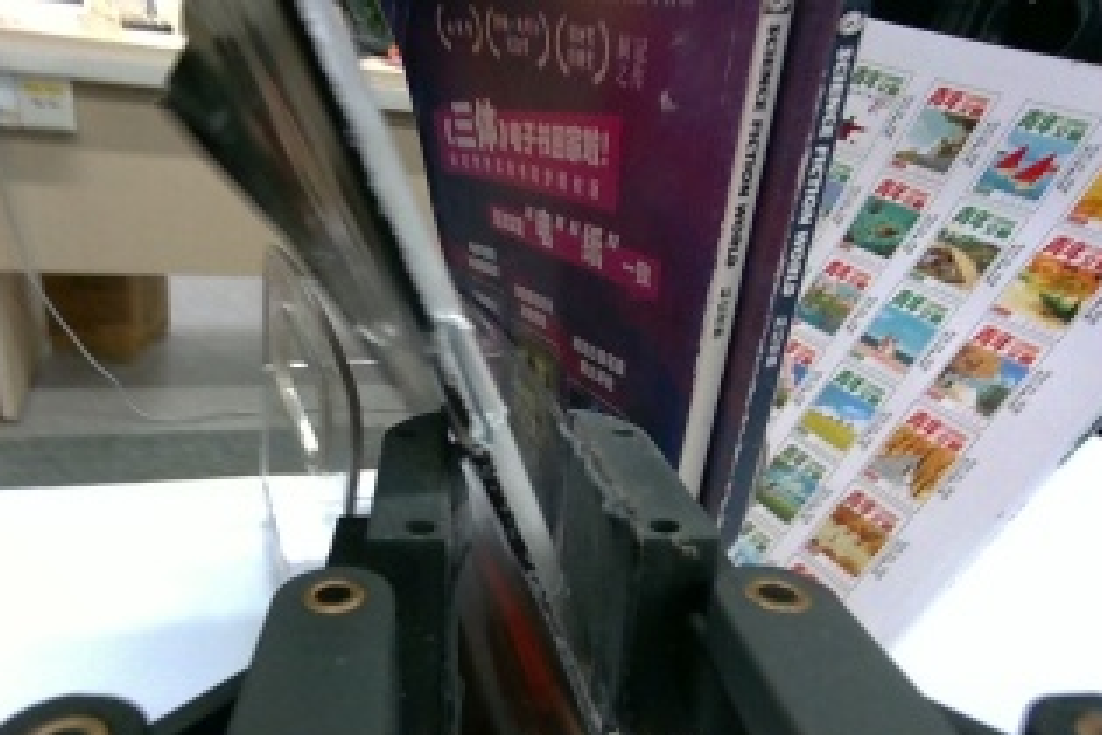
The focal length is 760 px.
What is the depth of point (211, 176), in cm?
139.6
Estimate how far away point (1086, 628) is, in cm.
40.8
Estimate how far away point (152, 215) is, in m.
1.406
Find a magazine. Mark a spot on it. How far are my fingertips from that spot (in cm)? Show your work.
Where the fingertips would meet: pixel (515, 465), depth ≈ 11.2 cm
Magazine: pixel (991, 313), depth ≈ 26.6 cm
Ahead = object depth - fingertip depth = 26.6 - 11.2 = 15.4 cm
Right of the fingertips ≈ 18.4 cm
Down from the fingertips ≈ -4.5 cm
Straight-line distance = √(ahead² + right² + down²) = √(15.4² + 18.4² + (-4.5)²) = 24.4 cm
